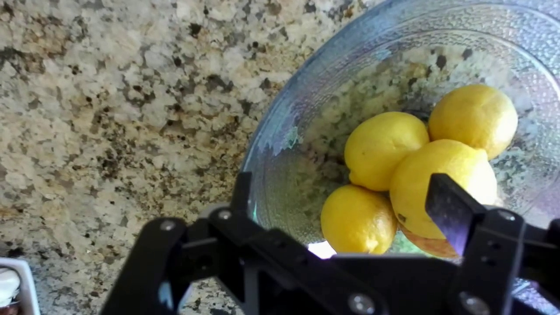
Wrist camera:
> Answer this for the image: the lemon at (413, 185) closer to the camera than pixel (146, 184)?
Yep.
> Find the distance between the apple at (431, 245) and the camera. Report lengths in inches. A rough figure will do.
10 in.
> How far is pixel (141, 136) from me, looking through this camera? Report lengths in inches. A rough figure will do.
11 in.
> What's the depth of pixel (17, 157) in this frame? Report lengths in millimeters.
278 mm.
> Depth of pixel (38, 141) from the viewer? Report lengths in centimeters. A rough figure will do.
27 cm.
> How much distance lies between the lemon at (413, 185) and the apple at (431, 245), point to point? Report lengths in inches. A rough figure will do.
3 in.
